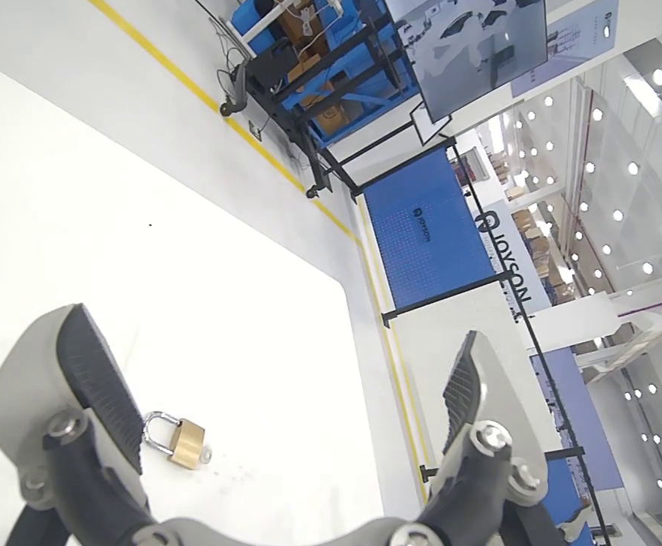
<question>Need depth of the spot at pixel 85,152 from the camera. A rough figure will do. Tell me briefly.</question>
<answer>Its depth is about 0.4 m.</answer>
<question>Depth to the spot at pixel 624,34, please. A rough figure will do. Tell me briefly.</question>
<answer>Roughly 3.0 m.</answer>
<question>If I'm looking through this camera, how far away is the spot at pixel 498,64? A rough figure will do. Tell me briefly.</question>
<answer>Around 2.4 m.</answer>
